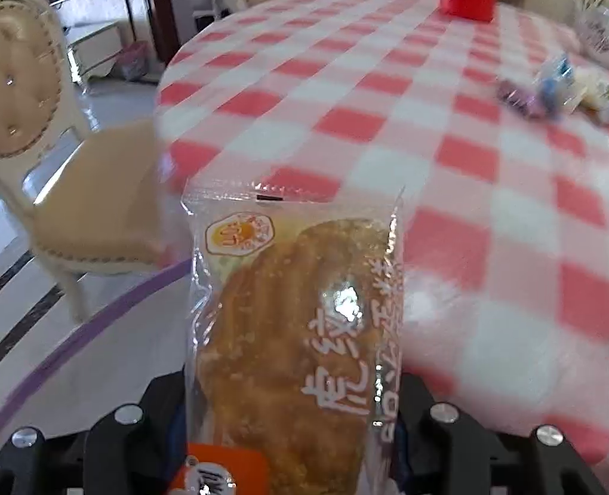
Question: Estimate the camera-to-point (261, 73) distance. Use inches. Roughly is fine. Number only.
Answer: 17

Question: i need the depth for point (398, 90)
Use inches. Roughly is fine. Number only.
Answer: 15

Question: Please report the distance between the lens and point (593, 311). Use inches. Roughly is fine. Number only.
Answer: 7

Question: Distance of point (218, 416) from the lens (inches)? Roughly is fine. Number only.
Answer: 3

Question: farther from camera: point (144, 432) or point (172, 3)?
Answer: point (172, 3)

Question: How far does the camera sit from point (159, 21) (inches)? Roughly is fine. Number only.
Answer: 85

